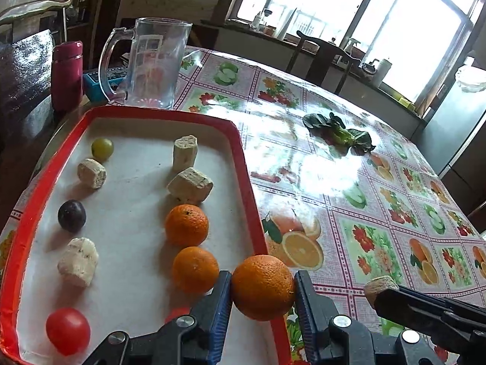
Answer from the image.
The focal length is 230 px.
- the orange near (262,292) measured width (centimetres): 3.0
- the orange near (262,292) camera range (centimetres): 10.1
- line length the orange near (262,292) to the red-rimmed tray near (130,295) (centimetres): 10.9
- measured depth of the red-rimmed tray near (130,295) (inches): 5.7
